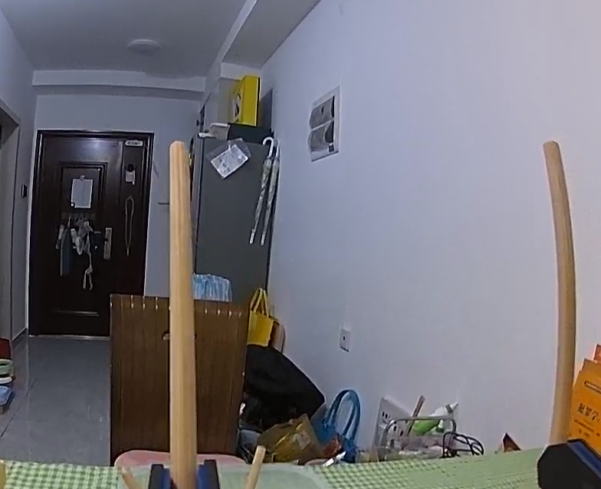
* **greater camera distance (point [300, 155], point [366, 22]):** Point [300, 155].
* **point [280, 271] range from camera:** 2.9 metres.
* **greater camera distance (point [509, 206], point [316, 256]):** Point [316, 256].
* **point [146, 218] camera range:** 4.6 metres.
* **point [580, 270] camera range:** 1.0 metres.
* **direct distance point [316, 256]–point [580, 270]:** 1.6 metres.
